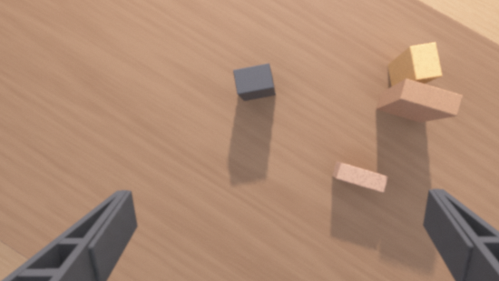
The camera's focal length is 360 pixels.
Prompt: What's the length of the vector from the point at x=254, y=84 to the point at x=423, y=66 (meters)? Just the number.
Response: 0.174

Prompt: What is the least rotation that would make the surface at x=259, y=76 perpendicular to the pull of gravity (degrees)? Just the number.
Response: 0

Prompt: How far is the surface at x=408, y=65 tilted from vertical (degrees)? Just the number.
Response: 1

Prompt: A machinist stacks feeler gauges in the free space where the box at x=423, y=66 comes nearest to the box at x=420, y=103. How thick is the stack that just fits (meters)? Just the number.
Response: 0.005

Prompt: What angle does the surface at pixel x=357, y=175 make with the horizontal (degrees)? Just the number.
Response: 0

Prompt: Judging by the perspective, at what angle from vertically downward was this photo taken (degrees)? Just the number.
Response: 6

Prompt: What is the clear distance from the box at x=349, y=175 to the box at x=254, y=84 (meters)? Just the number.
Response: 0.110

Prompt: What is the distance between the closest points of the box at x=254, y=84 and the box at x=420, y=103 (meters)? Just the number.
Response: 0.124

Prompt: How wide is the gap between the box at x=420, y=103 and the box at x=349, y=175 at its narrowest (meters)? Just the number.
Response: 0.075

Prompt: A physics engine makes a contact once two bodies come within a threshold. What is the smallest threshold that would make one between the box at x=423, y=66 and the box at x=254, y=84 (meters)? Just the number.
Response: 0.143

